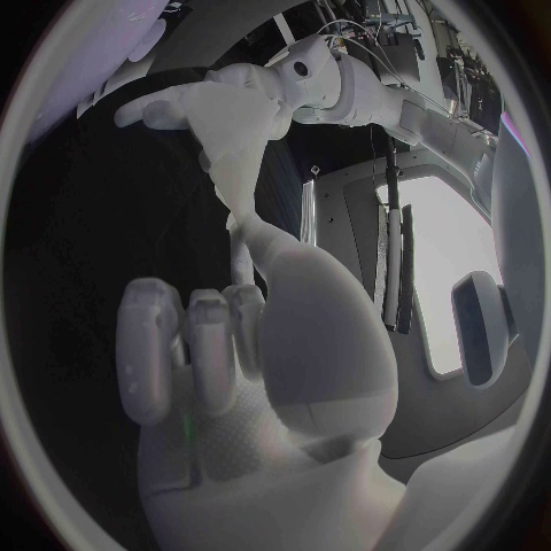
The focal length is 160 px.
In camera coordinates, the point at (388, 325) has a depth of 391 millimeters.
In the comparison between the point at (379, 149) and the point at (392, 271), the closer to the camera is the point at (392, 271).
Along the camera's viewing axis, the point at (326, 232) is 1922 millimeters out.
